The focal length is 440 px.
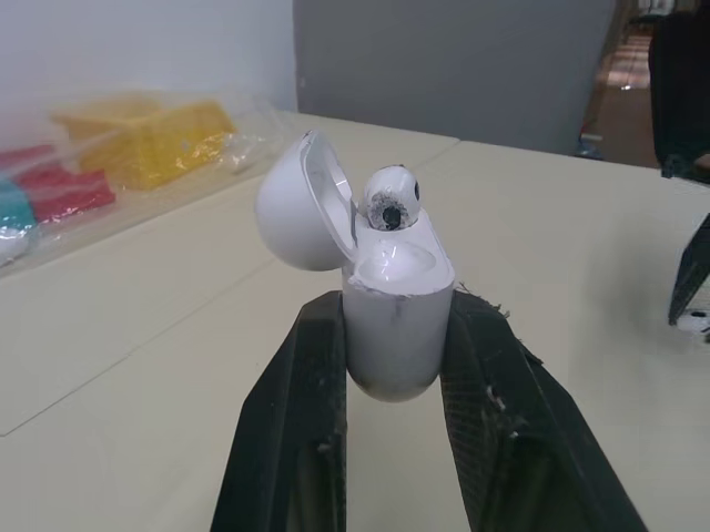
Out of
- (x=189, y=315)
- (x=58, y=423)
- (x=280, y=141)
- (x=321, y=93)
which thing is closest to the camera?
(x=58, y=423)

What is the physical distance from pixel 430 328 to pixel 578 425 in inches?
1.02

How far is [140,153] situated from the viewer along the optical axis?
458mm

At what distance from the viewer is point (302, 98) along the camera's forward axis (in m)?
0.897

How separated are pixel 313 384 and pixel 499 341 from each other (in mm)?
30

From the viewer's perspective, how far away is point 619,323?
0.908ft

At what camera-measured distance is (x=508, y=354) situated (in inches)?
2.66

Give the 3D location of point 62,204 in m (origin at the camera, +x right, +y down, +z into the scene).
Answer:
(-0.278, -0.060, 0.407)

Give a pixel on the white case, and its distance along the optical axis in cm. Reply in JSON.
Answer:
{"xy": [394, 344], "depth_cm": 7.4}

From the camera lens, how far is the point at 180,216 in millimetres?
440

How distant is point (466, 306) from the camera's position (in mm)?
79

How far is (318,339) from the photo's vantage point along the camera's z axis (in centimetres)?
7.2

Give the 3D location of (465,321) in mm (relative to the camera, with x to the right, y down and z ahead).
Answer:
(19, 9, 74)

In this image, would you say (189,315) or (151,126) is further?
(151,126)

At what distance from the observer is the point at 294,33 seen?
2.770ft

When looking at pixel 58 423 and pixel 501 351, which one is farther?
pixel 58 423

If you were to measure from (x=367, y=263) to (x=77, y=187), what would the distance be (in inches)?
17.24

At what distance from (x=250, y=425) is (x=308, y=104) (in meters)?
0.911
